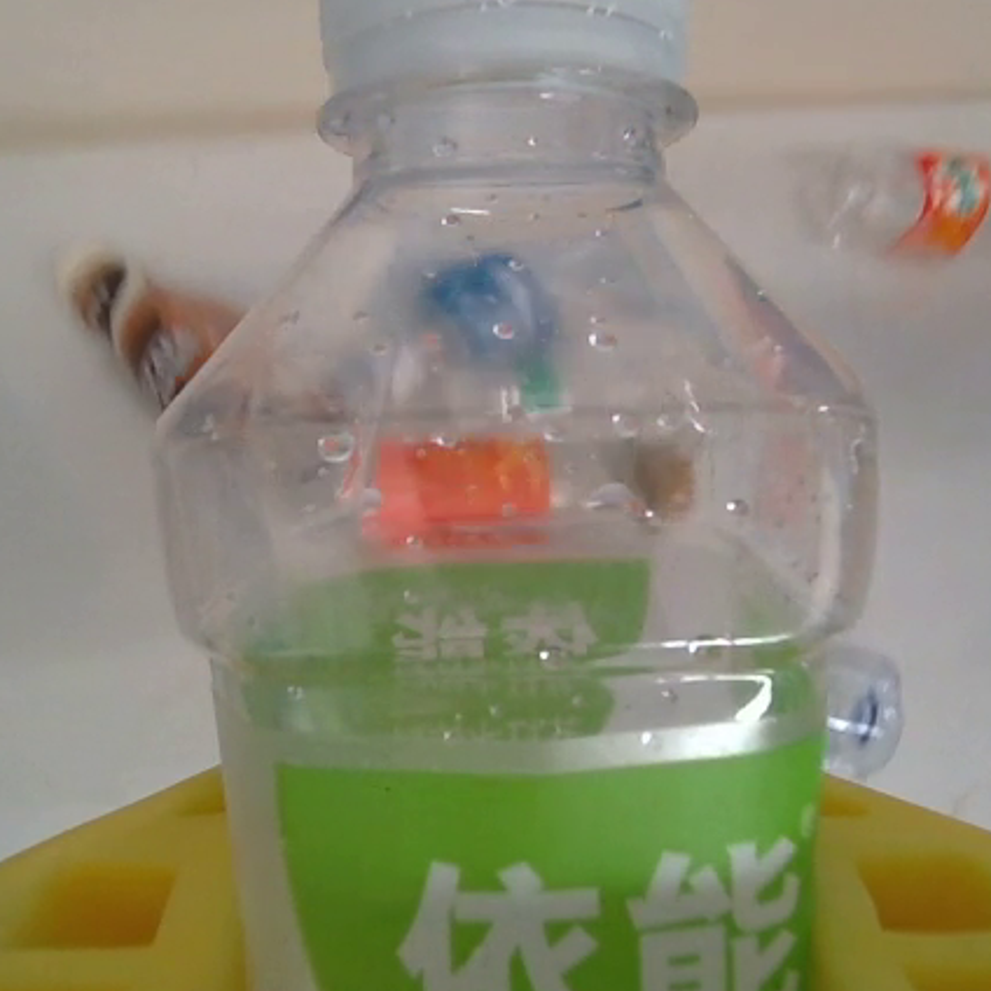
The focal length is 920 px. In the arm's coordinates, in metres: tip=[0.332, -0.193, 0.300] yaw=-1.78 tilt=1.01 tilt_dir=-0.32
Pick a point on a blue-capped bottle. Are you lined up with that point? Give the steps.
Blue-capped bottle: at (562, 779)
Going straight down, the gripper lands at: (528, 810)
Gap right in the picture ~ -0.005 m (measured in the arm's xy plane; from this camera angle, the point appears right of the landing spot)
Gap up in the picture ~ -0.006 m (measured in the arm's xy plane; from this camera angle, the point appears above the landing spot)
Picture right, in the arm's axes = (cos(yaw), sin(yaw)) = (cos(-1.78), sin(-1.78)) = (-0.208, -0.978)
Picture up, in the arm's axes = (-sin(yaw), cos(yaw)) = (0.978, -0.208)
Move = gap right * picture right + gap up * picture up = -0.005 * (-0.208, -0.978) + (-0.006) * (0.978, -0.208) = (-0.005, 0.006) m
Goal = tip + move = (0.332, -0.193) + (-0.005, 0.006) = (0.327, -0.187) m
Distance to move = sqrt((-0.005)**2 + 0.006**2) = 0.008 m
Lined up (within 0.02 m)? 0.008 < 0.02, so yes
